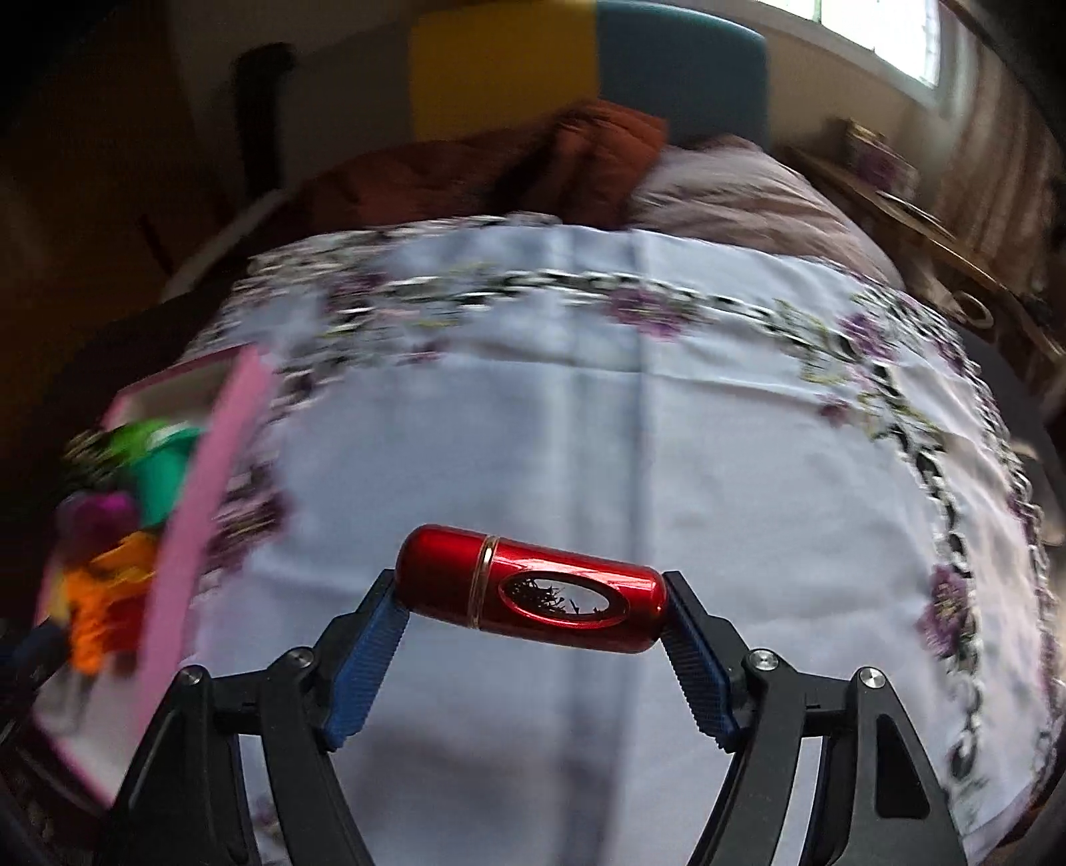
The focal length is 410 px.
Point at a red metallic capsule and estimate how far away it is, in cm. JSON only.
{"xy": [498, 584], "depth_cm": 9.6}
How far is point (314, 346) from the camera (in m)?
0.26
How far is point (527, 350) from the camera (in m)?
0.24
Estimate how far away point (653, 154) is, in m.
0.46
